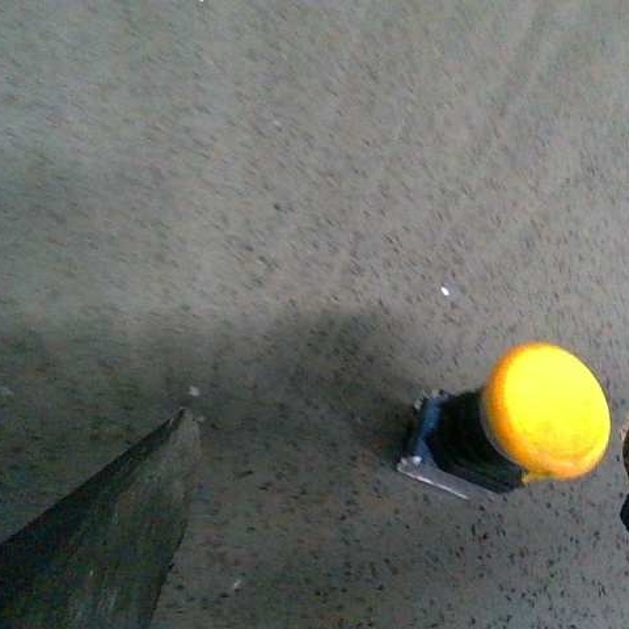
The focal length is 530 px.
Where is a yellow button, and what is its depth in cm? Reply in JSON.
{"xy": [548, 416], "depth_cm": 13.8}
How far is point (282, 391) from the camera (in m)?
0.20
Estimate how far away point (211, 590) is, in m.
0.16
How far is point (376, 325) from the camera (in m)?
0.22
